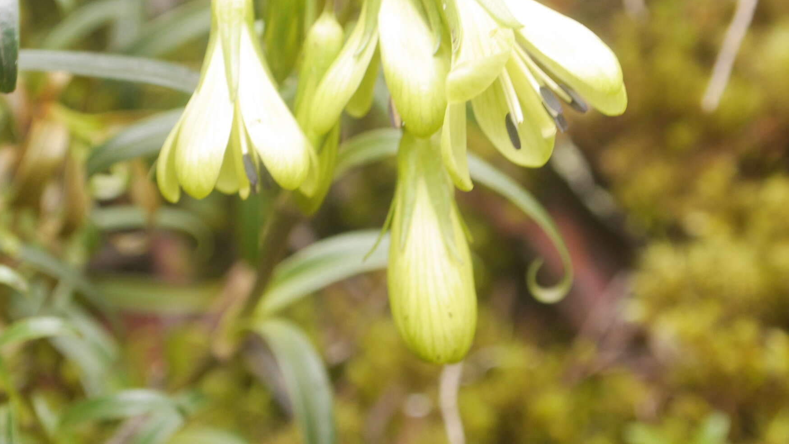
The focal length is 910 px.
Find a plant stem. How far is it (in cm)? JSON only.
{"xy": [270, 251], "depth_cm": 14.4}
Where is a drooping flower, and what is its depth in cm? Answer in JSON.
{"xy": [504, 51], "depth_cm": 9.6}
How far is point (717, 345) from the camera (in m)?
0.173
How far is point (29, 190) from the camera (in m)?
0.170
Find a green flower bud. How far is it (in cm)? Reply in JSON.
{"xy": [364, 29], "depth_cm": 10.8}
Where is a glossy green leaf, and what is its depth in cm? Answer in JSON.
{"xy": [74, 66], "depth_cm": 13.6}
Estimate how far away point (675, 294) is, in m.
0.185
